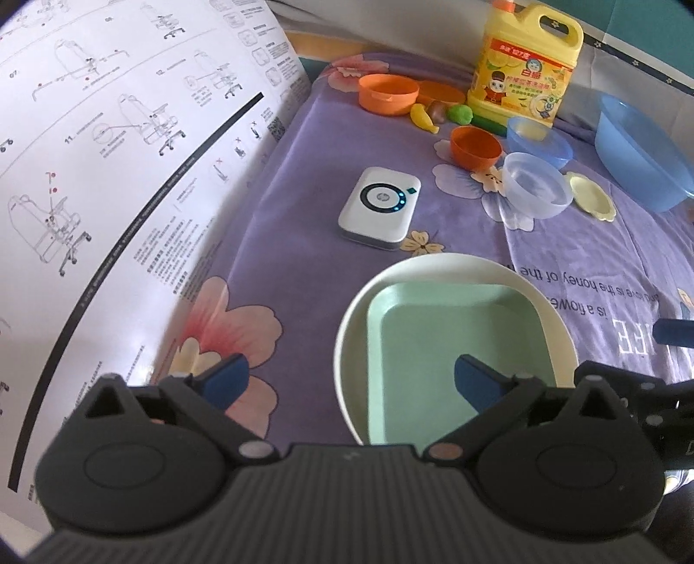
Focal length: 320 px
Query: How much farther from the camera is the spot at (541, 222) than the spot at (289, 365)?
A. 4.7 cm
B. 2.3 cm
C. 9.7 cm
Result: C
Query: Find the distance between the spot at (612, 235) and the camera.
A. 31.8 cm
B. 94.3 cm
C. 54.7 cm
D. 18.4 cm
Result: A
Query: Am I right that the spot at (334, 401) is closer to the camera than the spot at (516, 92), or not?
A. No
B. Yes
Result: B
